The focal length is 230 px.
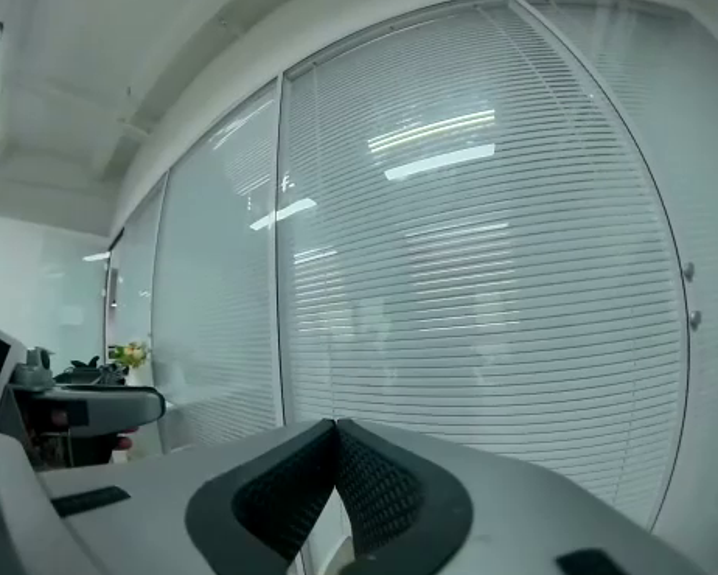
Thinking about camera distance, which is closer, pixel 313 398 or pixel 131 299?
pixel 313 398

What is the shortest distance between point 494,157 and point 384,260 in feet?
1.141

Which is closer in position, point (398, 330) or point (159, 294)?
point (398, 330)

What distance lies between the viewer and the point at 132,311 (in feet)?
3.700

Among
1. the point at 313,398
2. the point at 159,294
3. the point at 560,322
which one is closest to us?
the point at 560,322

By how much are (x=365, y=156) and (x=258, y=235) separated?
40.9 centimetres

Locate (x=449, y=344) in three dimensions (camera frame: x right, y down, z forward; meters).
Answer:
(0.187, 0.115, 0.459)

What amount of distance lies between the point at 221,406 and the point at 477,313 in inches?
34.00

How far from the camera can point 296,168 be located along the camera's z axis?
2.242 ft

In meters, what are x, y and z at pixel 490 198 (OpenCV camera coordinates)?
(0.281, -0.191, 0.454)

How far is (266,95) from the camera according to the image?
32.30 inches

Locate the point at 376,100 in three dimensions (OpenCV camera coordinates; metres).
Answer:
(0.059, -0.557, 0.596)

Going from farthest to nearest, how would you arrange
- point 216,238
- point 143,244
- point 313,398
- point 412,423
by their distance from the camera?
point 143,244 > point 216,238 > point 313,398 > point 412,423

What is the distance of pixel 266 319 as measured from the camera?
660 millimetres

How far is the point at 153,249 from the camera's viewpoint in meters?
1.060

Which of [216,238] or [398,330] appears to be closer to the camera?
[398,330]

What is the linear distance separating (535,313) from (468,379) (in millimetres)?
186

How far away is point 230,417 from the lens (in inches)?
26.97

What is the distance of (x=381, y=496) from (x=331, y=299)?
0.527 meters

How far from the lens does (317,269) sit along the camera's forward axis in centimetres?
60.8

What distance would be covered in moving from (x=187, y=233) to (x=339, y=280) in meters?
0.833

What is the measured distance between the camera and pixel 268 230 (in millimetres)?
697

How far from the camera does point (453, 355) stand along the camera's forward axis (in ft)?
1.488
